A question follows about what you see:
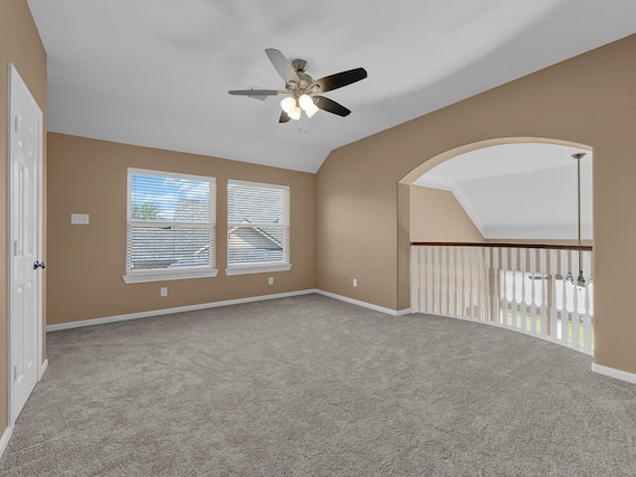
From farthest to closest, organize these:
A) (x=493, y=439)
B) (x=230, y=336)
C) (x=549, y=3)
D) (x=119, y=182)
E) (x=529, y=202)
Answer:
(x=529, y=202)
(x=119, y=182)
(x=230, y=336)
(x=549, y=3)
(x=493, y=439)

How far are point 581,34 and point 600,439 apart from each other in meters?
2.77

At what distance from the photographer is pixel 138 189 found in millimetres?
4197

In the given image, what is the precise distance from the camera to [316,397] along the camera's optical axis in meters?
2.15

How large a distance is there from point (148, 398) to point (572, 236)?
7.66 meters

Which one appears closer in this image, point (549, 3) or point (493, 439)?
point (493, 439)

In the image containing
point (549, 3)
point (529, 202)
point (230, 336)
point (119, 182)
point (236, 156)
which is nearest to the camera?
point (549, 3)

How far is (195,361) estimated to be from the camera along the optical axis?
2747 millimetres

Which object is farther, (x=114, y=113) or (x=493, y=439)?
(x=114, y=113)

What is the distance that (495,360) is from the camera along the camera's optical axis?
2.74 m

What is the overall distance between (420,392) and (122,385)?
7.24ft

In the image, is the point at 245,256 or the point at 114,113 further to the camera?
the point at 245,256

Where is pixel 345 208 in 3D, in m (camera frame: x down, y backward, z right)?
(-0.50, -5.12, 0.47)

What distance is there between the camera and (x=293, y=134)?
4.64 metres

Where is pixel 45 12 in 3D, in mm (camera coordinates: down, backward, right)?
(-1593, -2170, -1922)

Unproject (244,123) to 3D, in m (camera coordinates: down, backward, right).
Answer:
(-1.56, -4.17, -1.00)

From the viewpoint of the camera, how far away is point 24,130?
2049 millimetres

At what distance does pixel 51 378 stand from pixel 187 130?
3.12m

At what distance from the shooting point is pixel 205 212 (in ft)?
15.5

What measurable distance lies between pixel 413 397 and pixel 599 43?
309 cm

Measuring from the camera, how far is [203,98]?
3.49m

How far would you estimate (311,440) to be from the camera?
1687mm

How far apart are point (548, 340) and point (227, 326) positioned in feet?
11.7
